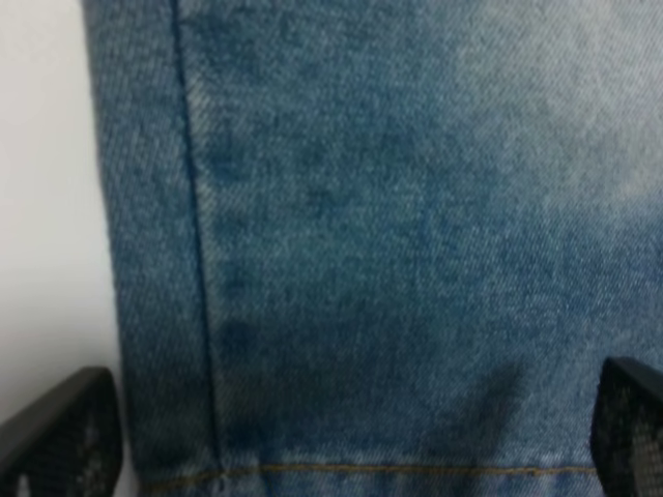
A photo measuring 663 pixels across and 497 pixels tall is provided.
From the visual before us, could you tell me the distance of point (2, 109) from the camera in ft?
0.303

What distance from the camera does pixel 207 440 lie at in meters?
0.117

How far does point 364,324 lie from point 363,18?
5.5cm

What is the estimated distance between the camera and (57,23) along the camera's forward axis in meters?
0.092

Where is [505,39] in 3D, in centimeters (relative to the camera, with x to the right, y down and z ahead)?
(3.0, -3.6, 11.1)

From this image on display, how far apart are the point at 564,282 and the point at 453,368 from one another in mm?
29

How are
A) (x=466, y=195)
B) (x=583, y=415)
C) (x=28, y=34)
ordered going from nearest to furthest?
(x=28, y=34)
(x=466, y=195)
(x=583, y=415)

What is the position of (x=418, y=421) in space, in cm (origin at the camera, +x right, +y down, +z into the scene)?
(1.7, 3.6, 13.2)

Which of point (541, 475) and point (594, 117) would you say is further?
point (541, 475)

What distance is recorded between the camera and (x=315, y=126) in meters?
0.106

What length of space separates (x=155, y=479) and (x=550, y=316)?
0.278 ft

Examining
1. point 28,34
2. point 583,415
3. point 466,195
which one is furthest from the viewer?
point 583,415

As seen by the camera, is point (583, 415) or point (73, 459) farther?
point (583, 415)

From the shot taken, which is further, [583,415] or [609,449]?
[583,415]

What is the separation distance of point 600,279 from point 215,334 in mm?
82

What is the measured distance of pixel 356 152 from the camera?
0.358 ft

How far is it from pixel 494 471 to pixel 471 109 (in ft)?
0.270

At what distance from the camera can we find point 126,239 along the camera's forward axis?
10.3 centimetres

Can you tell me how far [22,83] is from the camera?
0.305ft

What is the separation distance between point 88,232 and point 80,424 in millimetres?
30

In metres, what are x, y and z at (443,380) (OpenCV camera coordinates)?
(0.022, 0.027, 0.131)

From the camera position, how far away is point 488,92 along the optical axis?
0.370ft

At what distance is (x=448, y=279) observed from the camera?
0.123 m
